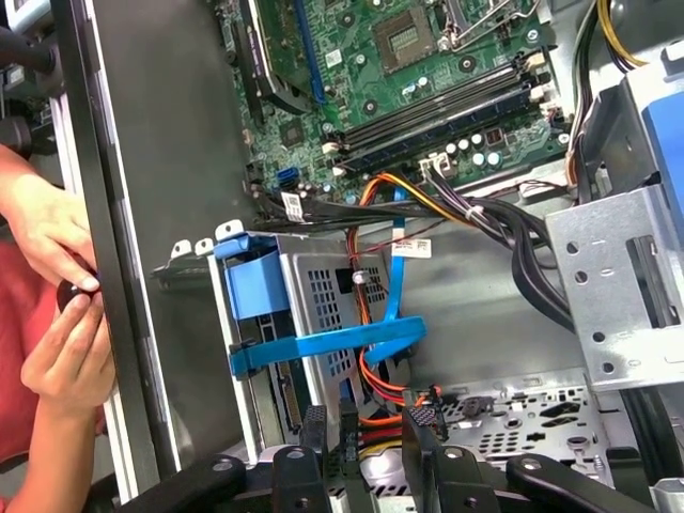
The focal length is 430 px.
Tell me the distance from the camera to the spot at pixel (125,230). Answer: 23.0 cm.
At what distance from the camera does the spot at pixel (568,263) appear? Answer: 14.2 cm.
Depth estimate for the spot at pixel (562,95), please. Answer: 27.3 cm.
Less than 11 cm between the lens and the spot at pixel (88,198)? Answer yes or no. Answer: No.
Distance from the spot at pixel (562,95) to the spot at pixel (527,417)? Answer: 20.5 cm.
